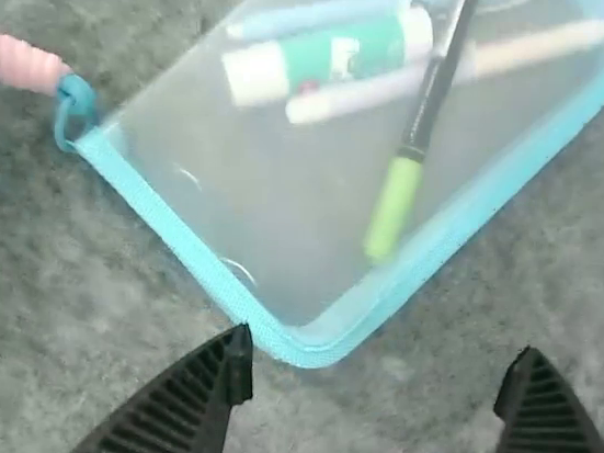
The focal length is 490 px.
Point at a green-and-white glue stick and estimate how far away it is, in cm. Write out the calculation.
Pixel: (266, 71)
Opposite edges: (228, 81), (432, 30)
Span in the image = √((432 − 228)² + (81 − 30)²) = 210 px
Physical span ≈ 9.1 cm
Depth = focal length × physical span ÷ span in the image = 490 × 9.1 ÷ 210 = 21.2 cm
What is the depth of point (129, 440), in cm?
8.7
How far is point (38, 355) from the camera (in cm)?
20.3
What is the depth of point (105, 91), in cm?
20.2
